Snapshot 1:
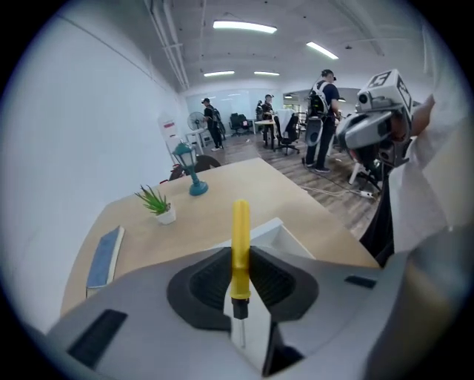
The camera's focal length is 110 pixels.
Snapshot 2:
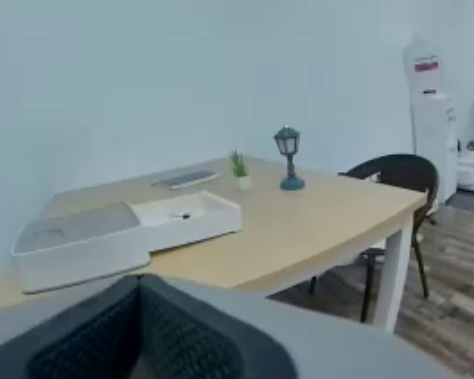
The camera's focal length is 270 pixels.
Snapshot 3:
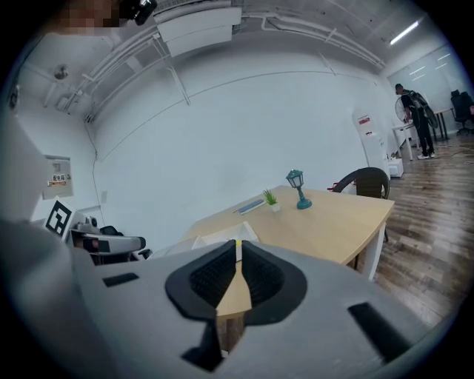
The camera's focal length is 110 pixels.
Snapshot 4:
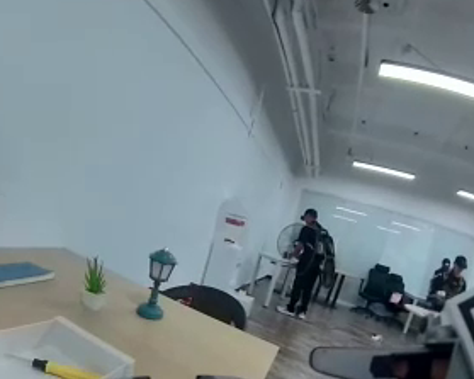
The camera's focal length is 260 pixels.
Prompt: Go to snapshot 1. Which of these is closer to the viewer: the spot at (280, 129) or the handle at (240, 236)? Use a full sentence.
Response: Weighing the spot at (280, 129) against the handle at (240, 236) for camera distance, the nearer is the handle at (240, 236).

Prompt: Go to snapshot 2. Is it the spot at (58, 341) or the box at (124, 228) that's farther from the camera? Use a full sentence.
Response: Of the spot at (58, 341) and the box at (124, 228), the camera is farther from the box at (124, 228).

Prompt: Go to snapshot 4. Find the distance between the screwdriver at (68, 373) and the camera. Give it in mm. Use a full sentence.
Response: Along the camera's viewing axis, the screwdriver at (68, 373) is 251 millimeters out.

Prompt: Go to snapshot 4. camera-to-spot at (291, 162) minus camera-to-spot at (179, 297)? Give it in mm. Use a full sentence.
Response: From the camera, the spot at (291, 162) is more distant than the spot at (179, 297) by 4091 millimeters.

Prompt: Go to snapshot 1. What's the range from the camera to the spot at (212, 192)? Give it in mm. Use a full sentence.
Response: The camera is separated from the spot at (212, 192) by 404 millimeters.

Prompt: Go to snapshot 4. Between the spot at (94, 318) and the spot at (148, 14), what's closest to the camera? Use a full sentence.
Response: Comparing the spot at (94, 318) with the spot at (148, 14), the nearer to the camera is the spot at (94, 318).

